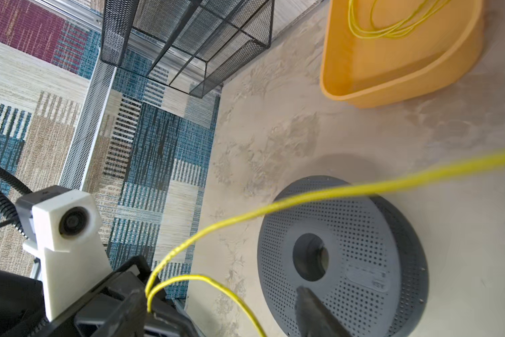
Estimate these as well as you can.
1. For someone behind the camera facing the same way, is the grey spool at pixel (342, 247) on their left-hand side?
No
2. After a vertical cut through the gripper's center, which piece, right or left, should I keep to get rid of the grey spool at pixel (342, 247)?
Left
